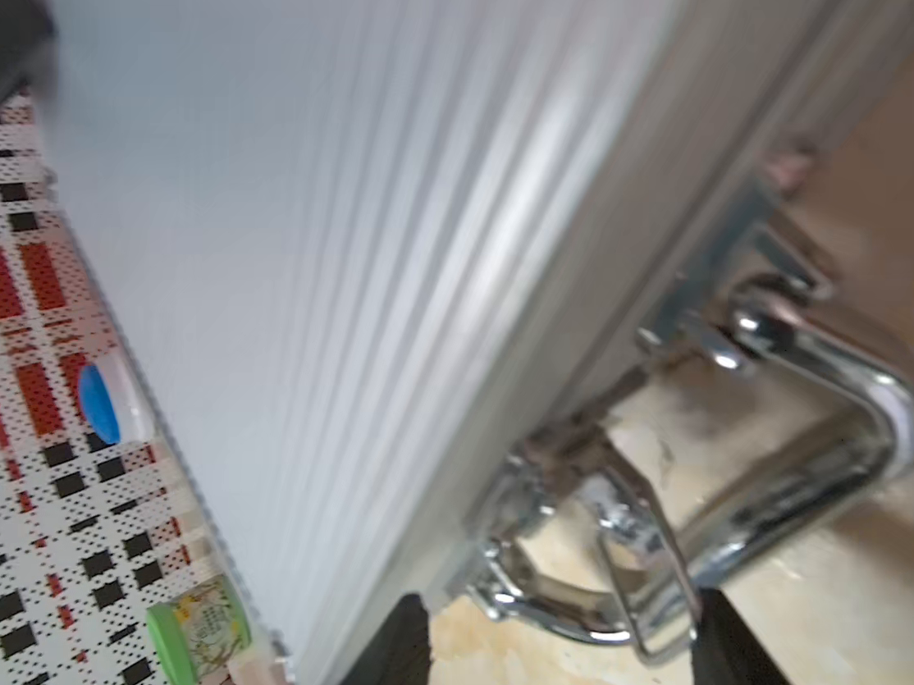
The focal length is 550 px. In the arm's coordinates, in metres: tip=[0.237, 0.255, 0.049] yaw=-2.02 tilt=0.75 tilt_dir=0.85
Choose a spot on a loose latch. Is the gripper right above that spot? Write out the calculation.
Loose latch: pixel (647, 583)
Spot straight below the gripper: (664, 526)
Offset right in the picture ≈ 0.001 m
Offset up in the picture ≈ -0.011 m
Picture right, in the arm's axes = (cos(yaw), sin(yaw)) = (cos(-2.02), sin(-2.02)) = (-0.434, -0.901)
Picture up, in the arm's axes = (-sin(yaw), cos(yaw)) = (0.901, -0.434)
Move = offset right * picture right + offset up * picture up = 0.001 * (-0.434, -0.901) + (-0.011) * (0.901, -0.434) = (-0.010, 0.004) m
New position = tip + move = (0.237, 0.255) + (-0.010, 0.004) = (0.227, 0.259) m
Length of the move = sqrt((-0.010)^2 + 0.004^2) = 0.011 m
Lined up (within 0.02 m)? 0.011 < 0.02, so yes
